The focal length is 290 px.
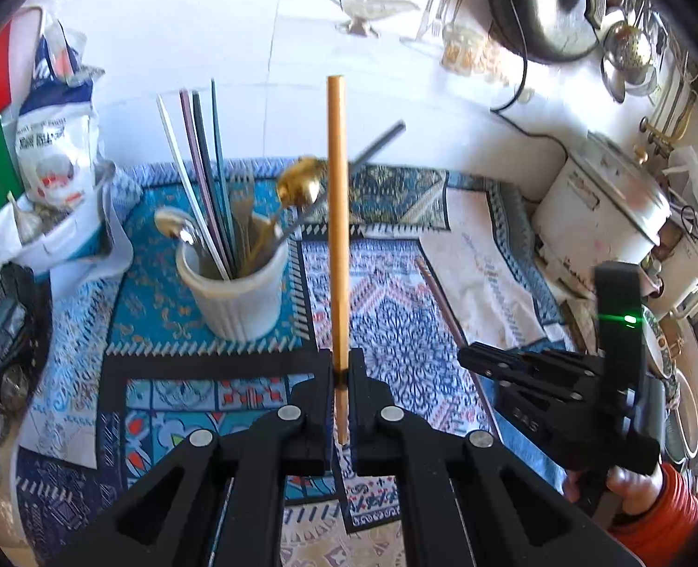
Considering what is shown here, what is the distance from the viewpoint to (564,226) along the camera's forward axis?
0.393 metres

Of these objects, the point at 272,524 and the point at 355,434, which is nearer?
the point at 272,524

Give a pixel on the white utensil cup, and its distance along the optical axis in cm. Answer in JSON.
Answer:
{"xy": [235, 293], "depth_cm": 19.0}

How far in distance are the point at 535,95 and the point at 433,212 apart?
0.949 ft

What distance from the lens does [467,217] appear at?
457 mm

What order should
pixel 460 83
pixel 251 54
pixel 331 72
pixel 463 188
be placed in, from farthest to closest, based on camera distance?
pixel 463 188 → pixel 460 83 → pixel 331 72 → pixel 251 54

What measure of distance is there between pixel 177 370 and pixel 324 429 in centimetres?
22.0

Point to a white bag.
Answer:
(59, 140)

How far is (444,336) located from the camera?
308 mm

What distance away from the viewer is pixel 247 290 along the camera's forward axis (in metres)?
0.195

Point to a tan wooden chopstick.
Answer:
(336, 210)

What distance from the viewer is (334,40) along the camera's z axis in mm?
245

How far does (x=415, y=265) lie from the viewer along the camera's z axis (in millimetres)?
373

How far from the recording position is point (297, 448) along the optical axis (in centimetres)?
6.7

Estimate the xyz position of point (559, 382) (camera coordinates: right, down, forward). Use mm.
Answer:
(154, 71, 157)

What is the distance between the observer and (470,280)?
1.239 feet

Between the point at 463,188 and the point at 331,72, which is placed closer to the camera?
the point at 331,72

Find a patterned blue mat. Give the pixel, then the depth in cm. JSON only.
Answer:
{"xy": [212, 396], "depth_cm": 22.0}

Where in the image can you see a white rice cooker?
[602, 210]

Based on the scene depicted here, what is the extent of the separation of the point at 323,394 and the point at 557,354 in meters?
0.200

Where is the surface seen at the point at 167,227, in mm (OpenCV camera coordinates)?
(-149, -46, 199)

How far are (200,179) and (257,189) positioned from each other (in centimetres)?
17.0
